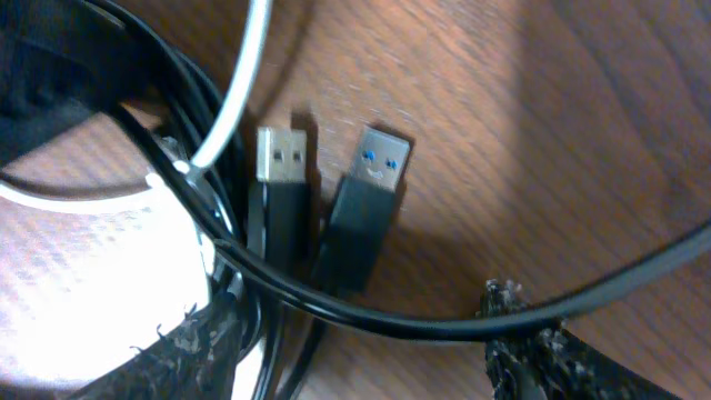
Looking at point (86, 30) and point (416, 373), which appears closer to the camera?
point (86, 30)

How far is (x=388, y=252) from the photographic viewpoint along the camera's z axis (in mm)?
97

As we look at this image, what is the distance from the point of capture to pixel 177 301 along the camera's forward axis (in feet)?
0.329

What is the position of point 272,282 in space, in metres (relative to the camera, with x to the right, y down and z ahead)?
(-0.018, 0.019, 0.082)

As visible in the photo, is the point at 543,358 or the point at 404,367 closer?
the point at 543,358

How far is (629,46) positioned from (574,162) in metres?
0.032

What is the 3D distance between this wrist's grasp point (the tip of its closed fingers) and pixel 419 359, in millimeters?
22

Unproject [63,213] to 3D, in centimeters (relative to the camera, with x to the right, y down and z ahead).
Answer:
(-8.0, 0.4, 9.9)

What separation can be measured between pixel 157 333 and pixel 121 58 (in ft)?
0.239

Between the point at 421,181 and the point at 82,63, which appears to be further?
the point at 421,181

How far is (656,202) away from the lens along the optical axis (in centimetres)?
9.4

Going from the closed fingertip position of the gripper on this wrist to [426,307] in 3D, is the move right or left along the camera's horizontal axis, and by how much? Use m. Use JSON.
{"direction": "right", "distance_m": 0.020}

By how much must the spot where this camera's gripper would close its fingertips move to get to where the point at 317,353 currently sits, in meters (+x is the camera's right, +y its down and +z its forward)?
(-0.010, 0.009, 0.006)

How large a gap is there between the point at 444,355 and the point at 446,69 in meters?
0.077

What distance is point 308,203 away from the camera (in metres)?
0.096

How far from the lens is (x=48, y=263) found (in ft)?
0.329

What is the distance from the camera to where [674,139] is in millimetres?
92

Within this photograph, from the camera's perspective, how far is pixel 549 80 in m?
0.092

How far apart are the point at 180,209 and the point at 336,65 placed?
2.21 inches

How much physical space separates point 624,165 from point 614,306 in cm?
3.8

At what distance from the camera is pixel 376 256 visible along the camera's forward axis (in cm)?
9.4

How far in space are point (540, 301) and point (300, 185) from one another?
0.072 m

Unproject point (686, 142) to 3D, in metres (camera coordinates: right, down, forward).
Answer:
(0.086, -0.014, 0.092)

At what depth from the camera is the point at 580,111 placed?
9.2 centimetres
